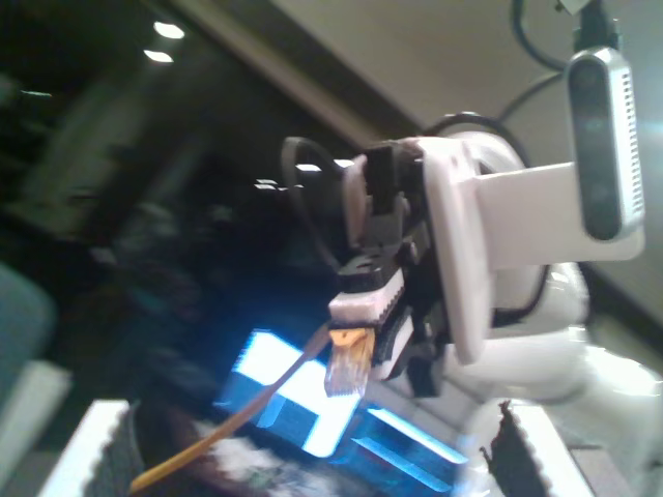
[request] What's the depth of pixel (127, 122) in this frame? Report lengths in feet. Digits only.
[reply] 10.6
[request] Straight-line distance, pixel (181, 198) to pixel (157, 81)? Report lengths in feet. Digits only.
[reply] 1.9
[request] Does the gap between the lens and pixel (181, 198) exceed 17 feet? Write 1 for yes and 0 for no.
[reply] 0
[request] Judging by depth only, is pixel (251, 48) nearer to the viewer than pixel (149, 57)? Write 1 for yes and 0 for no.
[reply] 1
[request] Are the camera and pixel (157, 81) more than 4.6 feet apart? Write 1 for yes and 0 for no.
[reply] 1
